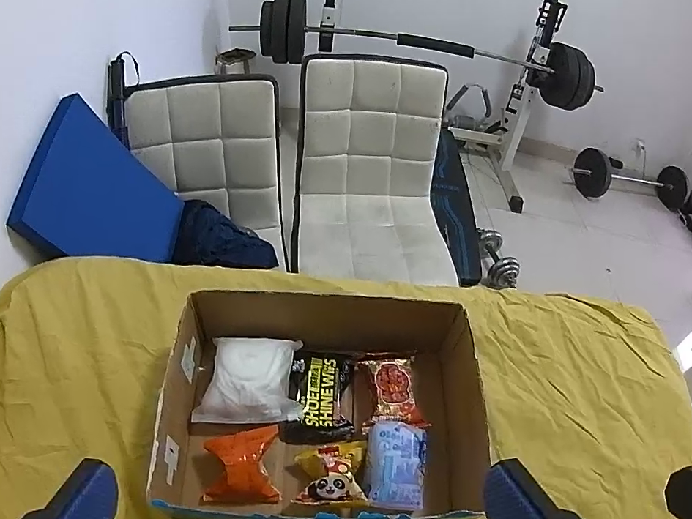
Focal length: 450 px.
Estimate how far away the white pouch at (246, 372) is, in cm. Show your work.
Real size ~ 10.4 cm
Endpoints: (246, 337), (246, 424)
Apparent size = 424 - 337 = 87 px
Depth = focal length * real size / apparent size = 450 * 10.4 / 87 = 53.8 cm
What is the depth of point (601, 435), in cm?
54.8
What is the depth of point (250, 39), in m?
1.820
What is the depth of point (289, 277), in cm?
67.0
